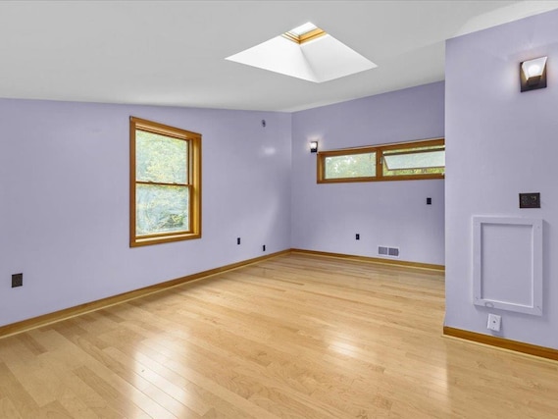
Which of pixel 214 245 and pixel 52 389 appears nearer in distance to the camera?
pixel 52 389

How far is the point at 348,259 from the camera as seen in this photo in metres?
5.24

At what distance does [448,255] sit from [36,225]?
3.61 metres

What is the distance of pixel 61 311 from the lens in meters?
2.80

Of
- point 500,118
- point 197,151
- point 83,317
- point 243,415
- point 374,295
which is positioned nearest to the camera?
point 243,415

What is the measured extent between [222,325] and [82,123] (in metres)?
2.41

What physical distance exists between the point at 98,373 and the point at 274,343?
1.21 metres

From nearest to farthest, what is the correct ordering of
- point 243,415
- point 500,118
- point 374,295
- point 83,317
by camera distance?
point 243,415, point 500,118, point 83,317, point 374,295

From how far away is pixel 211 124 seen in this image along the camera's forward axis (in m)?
4.37

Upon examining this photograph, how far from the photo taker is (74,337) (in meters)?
2.44

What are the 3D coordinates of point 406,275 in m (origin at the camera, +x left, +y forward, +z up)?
(-1.81, 4.26, -0.94)

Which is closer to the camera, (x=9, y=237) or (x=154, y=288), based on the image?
(x=9, y=237)

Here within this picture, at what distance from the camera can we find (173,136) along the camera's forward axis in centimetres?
398

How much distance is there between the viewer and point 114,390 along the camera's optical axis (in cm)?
176

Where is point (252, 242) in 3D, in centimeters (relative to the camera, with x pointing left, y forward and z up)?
(46, 511, -57)

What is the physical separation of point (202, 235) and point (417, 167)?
11.2 feet

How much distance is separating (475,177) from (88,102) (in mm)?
3614

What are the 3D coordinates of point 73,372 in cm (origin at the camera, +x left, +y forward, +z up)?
(136, 194, -107)

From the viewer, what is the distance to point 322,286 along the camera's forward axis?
382cm

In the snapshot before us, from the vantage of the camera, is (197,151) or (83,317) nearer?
(83,317)

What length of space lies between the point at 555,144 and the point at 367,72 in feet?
6.23

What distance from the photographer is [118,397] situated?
1.69m

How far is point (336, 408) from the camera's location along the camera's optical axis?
5.28ft
